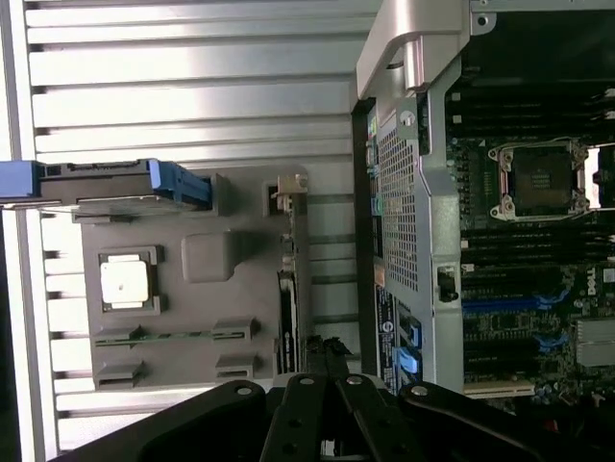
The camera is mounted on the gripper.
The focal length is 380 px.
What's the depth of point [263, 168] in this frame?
36.8 cm.

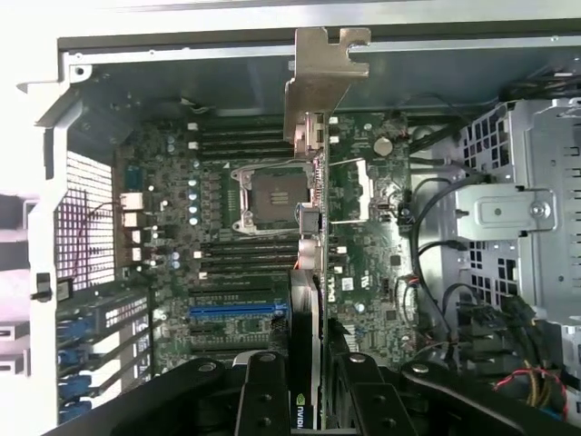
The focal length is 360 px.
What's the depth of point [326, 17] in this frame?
24.2 cm.

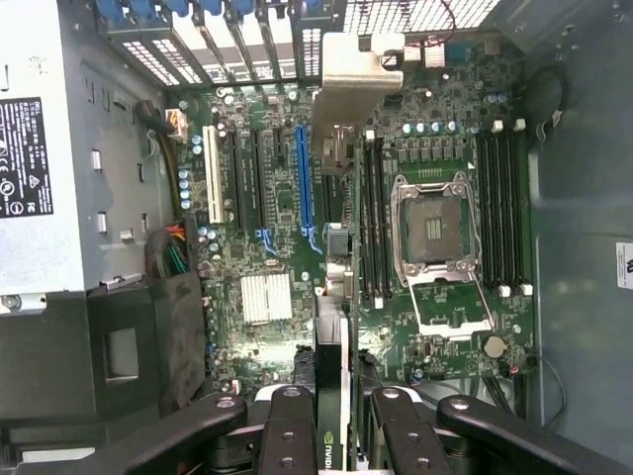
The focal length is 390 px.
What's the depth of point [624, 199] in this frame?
24.6 cm.

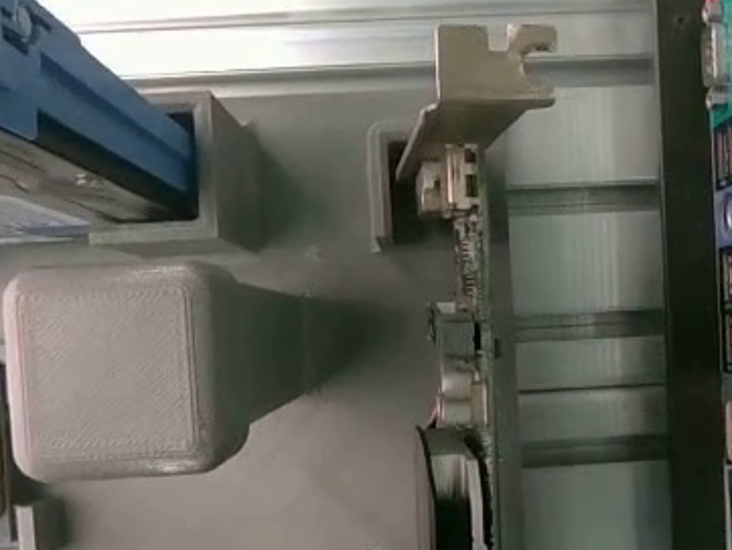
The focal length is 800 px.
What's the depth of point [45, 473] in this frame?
11.0 cm.

